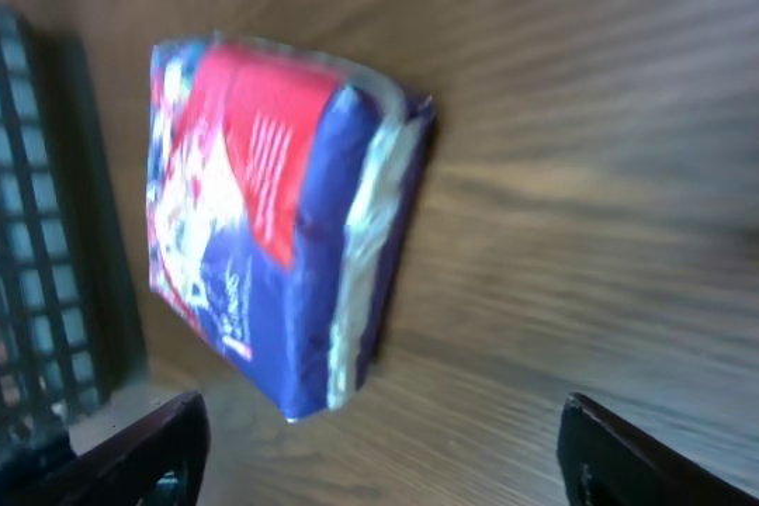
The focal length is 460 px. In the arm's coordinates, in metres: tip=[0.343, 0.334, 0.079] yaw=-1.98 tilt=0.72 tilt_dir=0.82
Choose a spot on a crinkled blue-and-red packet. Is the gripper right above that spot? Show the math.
Crinkled blue-and-red packet: pixel (290, 131)
Going straight down, the gripper lands at: (540, 311)
Error right in the image ≈ -0.063 m
Error up in the image ≈ 0.061 m
Image right, in the arm's axes = (cos(yaw), sin(yaw)) = (cos(-1.98), sin(-1.98)) = (-0.398, -0.917)
Image up, in the arm's axes = (-sin(yaw), cos(yaw)) = (0.917, -0.398)
Move = error right × image right + error up × image up = -0.063 × (-0.398, -0.917) + 0.061 × (0.917, -0.398) = (0.081, 0.033) m
Goal = tip + move = (0.343, 0.334) + (0.081, 0.033) = (0.424, 0.367) m
Length of the move = √(0.081² + 0.033²) = 0.087 m
Lined up (within 0.02 m)? 0.087 ≥ 0.02, so no
